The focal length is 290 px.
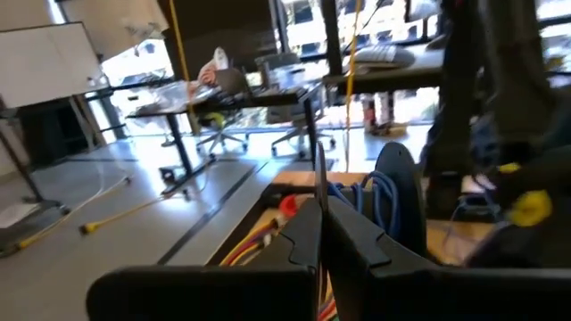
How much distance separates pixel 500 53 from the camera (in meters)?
0.269

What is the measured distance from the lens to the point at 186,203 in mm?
2713

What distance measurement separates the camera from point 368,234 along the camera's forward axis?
0.072 metres

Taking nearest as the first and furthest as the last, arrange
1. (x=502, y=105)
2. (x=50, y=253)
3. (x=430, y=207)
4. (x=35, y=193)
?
(x=502, y=105) → (x=430, y=207) → (x=50, y=253) → (x=35, y=193)

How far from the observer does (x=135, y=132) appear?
4877mm

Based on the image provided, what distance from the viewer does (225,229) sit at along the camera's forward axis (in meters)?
2.238

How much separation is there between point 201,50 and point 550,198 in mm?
4066

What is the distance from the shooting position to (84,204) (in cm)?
305.7

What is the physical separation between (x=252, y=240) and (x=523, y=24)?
0.498 metres

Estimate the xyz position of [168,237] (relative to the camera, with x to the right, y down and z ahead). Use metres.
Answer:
(-0.936, 0.580, 2.243)

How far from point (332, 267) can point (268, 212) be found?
0.581m

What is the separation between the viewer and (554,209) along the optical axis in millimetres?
187

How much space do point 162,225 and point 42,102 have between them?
316.2cm

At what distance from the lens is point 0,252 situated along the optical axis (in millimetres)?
2406

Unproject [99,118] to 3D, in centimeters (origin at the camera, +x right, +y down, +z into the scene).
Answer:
(-307.3, -73.7, 466.2)

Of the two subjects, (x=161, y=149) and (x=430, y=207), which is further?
(x=161, y=149)

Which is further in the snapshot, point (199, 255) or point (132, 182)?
point (132, 182)

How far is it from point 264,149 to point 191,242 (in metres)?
1.826

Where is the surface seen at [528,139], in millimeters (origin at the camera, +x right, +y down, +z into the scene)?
(203, -20, 241)

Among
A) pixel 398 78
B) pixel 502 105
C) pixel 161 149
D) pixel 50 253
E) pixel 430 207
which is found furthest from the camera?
pixel 161 149

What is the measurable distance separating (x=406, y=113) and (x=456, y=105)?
3344 millimetres

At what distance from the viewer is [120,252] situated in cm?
215.5
